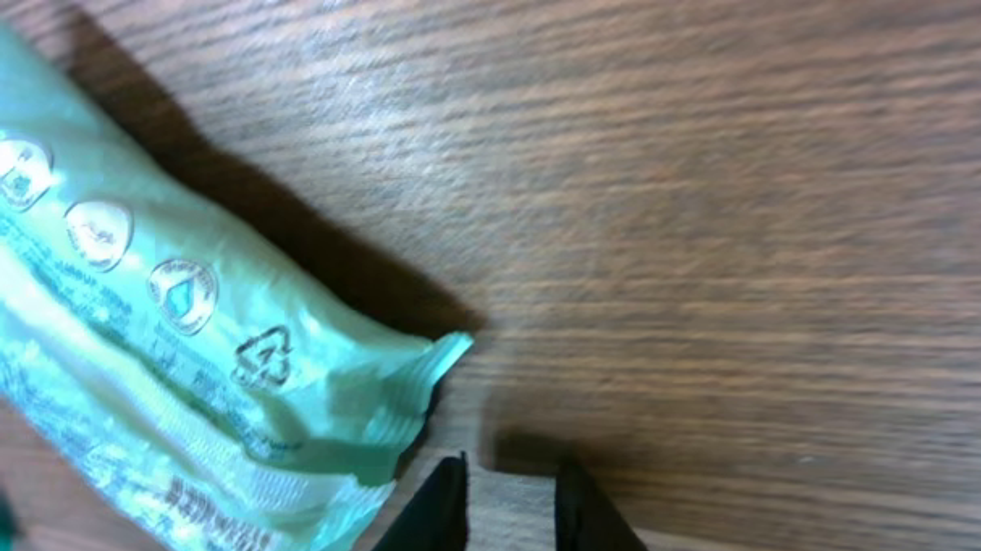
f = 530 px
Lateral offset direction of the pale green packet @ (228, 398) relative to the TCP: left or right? left
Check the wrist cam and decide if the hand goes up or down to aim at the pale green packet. up
